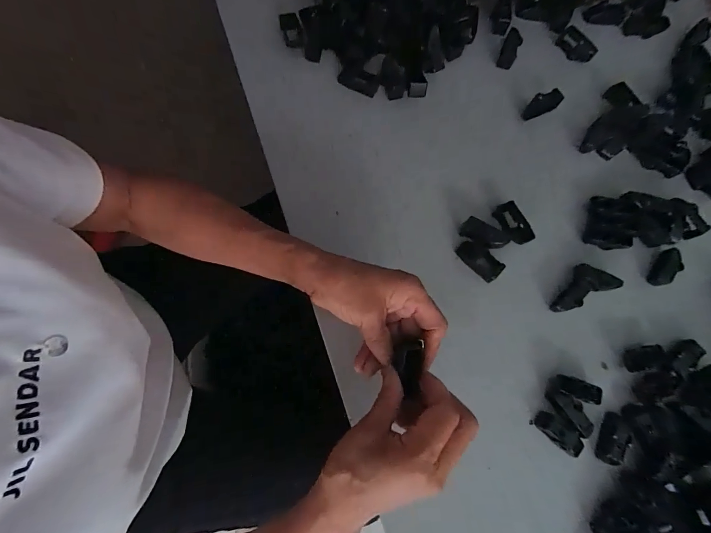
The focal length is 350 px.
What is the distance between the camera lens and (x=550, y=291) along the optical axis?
1.221 ft

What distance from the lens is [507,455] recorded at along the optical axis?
33.0 cm

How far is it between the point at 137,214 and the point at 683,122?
0.631 meters

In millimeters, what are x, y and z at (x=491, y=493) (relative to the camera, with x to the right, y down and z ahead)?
(124, 206, 319)

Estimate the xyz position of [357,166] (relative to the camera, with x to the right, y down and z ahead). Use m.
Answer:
(0.003, -0.119, 0.418)

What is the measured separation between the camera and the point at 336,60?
1.463ft

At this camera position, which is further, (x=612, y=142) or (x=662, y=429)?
(x=612, y=142)

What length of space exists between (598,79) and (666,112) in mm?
88

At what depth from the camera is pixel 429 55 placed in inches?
16.75

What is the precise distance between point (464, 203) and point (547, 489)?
294mm

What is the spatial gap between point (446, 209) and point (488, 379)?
0.616ft

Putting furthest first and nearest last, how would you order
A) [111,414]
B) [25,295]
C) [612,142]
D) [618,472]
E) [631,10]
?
[631,10], [612,142], [618,472], [111,414], [25,295]

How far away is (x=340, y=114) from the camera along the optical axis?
17.05 inches

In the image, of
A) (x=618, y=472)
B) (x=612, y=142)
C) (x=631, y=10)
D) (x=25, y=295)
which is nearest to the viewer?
(x=25, y=295)

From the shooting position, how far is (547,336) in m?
0.359

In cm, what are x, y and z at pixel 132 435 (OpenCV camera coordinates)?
(-15.2, 11.6, 24.0)

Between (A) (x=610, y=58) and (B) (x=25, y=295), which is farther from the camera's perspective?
(A) (x=610, y=58)

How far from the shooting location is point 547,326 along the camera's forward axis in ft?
1.185

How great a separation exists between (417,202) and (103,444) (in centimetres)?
34.9

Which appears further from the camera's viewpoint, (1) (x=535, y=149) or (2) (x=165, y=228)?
(1) (x=535, y=149)

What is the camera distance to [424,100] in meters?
0.430

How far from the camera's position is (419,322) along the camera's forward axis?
287 mm

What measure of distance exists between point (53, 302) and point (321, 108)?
0.345 meters
